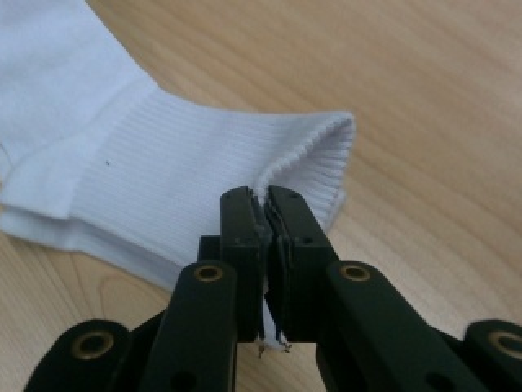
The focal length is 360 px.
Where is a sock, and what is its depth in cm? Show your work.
Pixel: (39, 74)
Edge pixels: (68, 248), (132, 61)
Size in the image = sqrt((132 - 68)^2 + (248 - 61)^2) = 198 px
Physical size ≈ 10.0 cm
Depth = focal length * physical size / size in the image = 360 * 10.0 / 198 = 18.2 cm
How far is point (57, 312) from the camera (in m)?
0.151
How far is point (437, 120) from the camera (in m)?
0.171
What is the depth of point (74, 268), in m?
0.159
